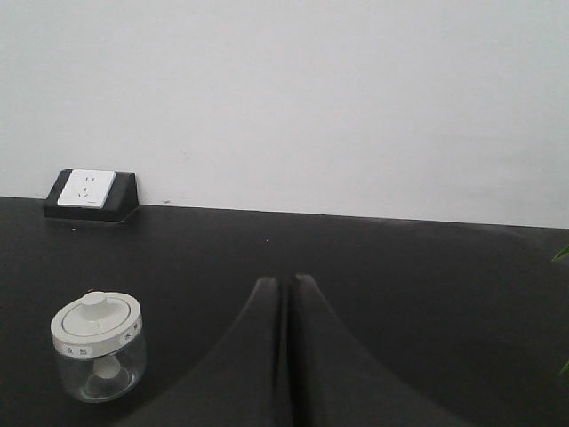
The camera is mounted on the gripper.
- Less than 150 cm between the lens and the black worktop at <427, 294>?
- yep
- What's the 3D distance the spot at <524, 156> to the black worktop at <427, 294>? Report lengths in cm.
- roughly 36.0 cm
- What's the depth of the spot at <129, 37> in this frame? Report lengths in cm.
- roughly 77.4 cm
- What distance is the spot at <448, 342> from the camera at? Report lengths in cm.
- roughly 52.6 cm
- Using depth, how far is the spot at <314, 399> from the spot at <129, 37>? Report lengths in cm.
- roughly 82.1 cm
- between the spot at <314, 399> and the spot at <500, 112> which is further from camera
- the spot at <500, 112>
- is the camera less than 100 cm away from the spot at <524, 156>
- yep
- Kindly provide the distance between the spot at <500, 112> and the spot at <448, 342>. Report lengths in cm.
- roughly 44.1 cm
